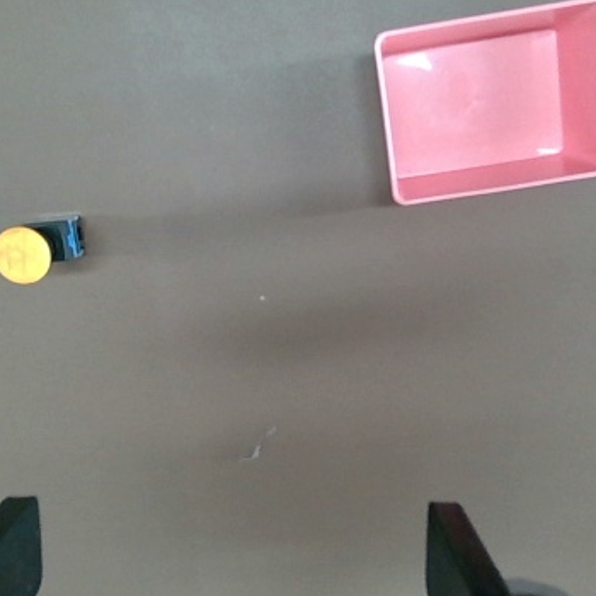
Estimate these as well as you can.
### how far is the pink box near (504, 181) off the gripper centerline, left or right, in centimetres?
Right: 16.2 centimetres.

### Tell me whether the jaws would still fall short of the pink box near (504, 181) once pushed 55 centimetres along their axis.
Nope.

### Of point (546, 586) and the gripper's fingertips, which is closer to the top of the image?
The gripper's fingertips.

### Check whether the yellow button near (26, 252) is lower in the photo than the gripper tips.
Nope.

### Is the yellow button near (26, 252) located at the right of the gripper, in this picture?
Nope.

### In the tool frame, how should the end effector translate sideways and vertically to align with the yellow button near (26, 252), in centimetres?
Left: 15.8 centimetres and up: 4.5 centimetres.

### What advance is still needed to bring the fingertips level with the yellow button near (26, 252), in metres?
0.283 metres.

